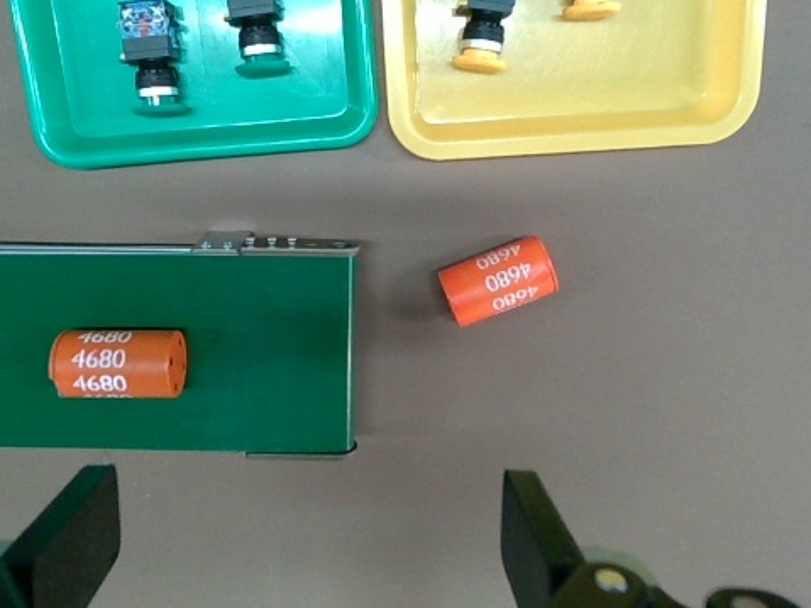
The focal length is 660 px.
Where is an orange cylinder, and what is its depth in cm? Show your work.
Location: (93, 363)
Edges: (49, 363), (185, 363)
Size in the image = 185 - 49 = 136 px
True size ~ 9.1 cm
Depth = focal length * true size / size in the image = 660 * 9.1 / 136 = 44.2 cm
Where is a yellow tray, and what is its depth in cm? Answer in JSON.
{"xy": [662, 75], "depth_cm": 48.5}
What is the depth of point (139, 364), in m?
0.44
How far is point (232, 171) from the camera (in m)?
0.51
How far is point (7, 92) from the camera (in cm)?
49.3
